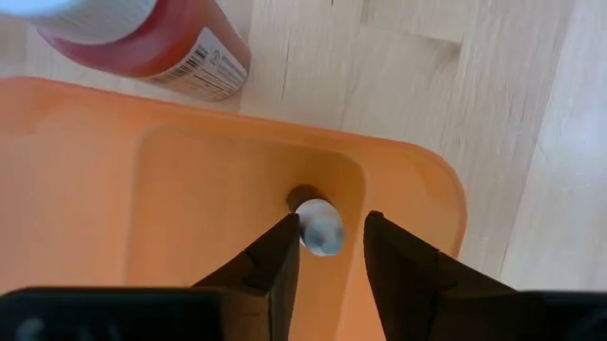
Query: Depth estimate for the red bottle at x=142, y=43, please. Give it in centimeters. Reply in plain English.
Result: The distance between the camera and the red bottle at x=142, y=43 comes out to 6.0 cm.
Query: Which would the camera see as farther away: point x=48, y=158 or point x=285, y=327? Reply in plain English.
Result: In this photo, of point x=48, y=158 and point x=285, y=327, the more distant one is point x=48, y=158.
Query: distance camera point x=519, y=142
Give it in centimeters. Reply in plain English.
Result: In camera coordinates, point x=519, y=142 has a depth of 14.4 cm.
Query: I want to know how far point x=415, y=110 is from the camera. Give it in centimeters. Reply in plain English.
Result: In this image, the depth of point x=415, y=110 is roughly 14.1 cm.
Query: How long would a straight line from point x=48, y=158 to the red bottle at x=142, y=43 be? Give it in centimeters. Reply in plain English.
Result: From point x=48, y=158 to the red bottle at x=142, y=43 it is 12.0 cm.
